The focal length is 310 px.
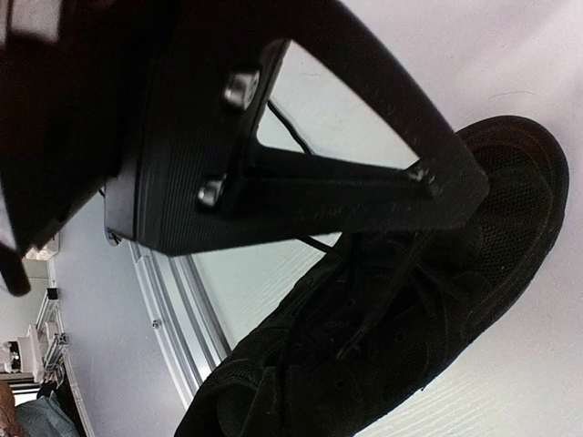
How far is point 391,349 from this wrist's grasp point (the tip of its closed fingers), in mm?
45

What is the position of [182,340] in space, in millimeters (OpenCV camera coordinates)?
(-106, 126, 299)

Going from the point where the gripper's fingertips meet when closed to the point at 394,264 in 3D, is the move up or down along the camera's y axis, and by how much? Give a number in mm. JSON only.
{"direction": "up", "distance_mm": 32}

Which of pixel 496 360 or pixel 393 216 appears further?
pixel 496 360

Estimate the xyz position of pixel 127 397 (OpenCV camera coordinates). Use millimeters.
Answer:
(-230, 262, 371)

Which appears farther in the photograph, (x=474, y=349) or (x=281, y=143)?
(x=281, y=143)

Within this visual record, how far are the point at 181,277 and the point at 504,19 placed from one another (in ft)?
1.219

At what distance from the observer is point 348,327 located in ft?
0.400

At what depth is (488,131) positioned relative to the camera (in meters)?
0.122

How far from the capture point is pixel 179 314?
306mm

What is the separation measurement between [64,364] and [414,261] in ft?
2.682

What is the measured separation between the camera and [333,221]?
0.231ft

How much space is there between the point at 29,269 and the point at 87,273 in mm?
1338

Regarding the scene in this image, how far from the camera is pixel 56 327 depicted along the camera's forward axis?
0.605 meters

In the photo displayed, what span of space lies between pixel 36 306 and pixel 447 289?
1881mm

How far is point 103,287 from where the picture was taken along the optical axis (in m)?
0.433

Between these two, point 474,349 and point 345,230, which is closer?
point 345,230

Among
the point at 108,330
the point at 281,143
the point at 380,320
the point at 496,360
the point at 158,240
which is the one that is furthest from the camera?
the point at 108,330

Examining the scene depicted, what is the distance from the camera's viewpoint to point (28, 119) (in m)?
0.029

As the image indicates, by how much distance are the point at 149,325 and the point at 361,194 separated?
1.157ft

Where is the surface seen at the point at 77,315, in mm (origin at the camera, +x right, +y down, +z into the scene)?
(-407, 190, 507)

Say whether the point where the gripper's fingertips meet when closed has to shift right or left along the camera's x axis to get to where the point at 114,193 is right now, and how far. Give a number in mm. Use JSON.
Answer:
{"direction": "left", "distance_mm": 37}

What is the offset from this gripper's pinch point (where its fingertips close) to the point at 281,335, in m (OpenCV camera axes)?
(-0.004, 0.002, 0.043)

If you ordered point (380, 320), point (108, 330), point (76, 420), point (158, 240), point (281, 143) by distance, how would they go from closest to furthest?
point (158, 240) < point (380, 320) < point (281, 143) < point (108, 330) < point (76, 420)

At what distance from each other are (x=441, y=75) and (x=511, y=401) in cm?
22.5

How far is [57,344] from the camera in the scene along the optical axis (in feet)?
1.797

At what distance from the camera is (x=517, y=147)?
11.0 centimetres
